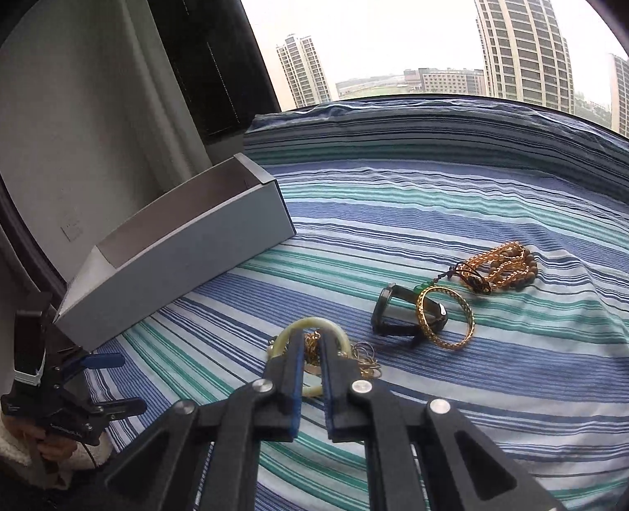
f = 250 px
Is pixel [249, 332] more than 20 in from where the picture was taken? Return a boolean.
False
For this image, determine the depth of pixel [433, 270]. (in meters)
0.277 m
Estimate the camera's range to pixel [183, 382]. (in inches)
9.6 in
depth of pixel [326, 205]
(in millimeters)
454 mm
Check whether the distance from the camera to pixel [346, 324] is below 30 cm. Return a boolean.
True
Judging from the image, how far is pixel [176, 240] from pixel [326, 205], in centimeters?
26.3 cm
